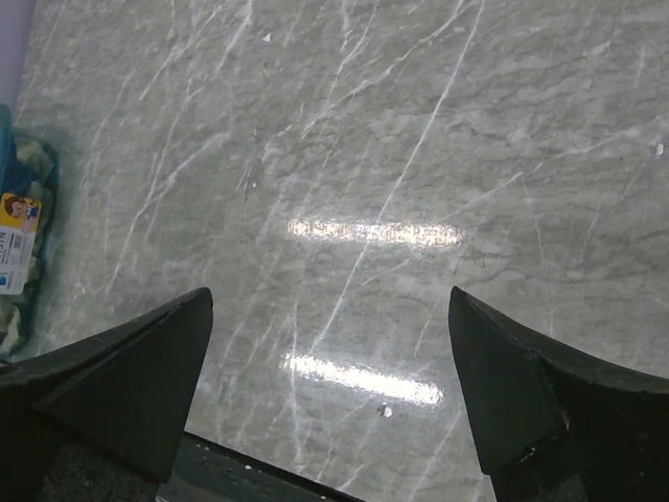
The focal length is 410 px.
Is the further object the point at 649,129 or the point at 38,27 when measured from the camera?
the point at 38,27

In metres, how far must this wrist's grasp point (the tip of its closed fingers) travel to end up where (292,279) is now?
0.232

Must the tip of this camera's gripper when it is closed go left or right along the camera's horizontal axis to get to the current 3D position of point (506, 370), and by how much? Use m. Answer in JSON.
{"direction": "right", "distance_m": 0.044}

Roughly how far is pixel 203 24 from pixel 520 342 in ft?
1.699

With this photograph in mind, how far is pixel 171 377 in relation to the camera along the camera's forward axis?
115mm

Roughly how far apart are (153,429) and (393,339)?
0.242 meters

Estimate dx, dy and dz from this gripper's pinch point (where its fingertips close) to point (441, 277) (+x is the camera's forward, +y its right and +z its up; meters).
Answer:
(0.168, 0.082, -0.004)

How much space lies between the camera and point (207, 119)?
45.3 cm

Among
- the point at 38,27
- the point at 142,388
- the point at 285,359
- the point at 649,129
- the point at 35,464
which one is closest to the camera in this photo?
the point at 35,464

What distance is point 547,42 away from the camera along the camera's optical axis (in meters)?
0.303

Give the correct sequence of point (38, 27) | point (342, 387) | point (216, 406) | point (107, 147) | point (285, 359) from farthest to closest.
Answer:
point (38, 27) > point (107, 147) > point (216, 406) > point (285, 359) > point (342, 387)

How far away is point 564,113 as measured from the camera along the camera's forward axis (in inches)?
11.49

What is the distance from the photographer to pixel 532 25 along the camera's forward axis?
0.309 meters

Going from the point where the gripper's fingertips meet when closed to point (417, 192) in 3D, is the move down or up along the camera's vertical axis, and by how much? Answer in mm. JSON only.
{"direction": "up", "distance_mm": 64}

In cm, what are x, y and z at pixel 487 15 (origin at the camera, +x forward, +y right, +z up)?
(32.6, 11.6, 18.7)

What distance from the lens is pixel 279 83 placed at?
16.28 inches

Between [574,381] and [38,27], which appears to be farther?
[38,27]

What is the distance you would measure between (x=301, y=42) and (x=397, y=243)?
23.0cm

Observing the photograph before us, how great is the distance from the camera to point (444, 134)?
330 mm

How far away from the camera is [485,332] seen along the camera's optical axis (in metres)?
0.110

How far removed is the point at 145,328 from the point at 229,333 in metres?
0.310

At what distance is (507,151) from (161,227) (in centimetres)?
36.9

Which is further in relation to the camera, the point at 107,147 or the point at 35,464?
the point at 107,147

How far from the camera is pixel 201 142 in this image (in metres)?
0.453

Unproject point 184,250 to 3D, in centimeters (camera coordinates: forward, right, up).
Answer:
(44.4, -17.2, -0.2)

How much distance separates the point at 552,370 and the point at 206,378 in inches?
15.35

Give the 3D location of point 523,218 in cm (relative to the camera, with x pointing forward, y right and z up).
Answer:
(29.6, 13.1, 2.2)
